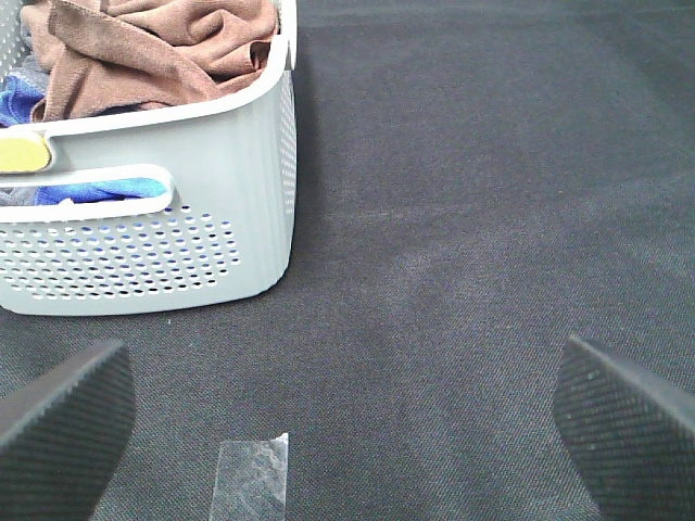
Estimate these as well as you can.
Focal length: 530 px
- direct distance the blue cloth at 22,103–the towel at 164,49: 0.146 m
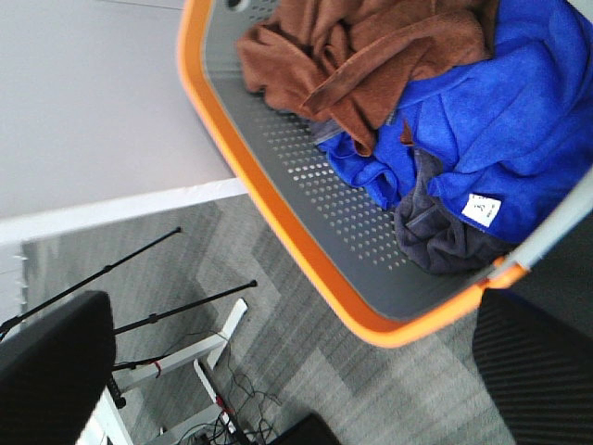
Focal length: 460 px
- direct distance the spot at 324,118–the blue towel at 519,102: 0.186 m
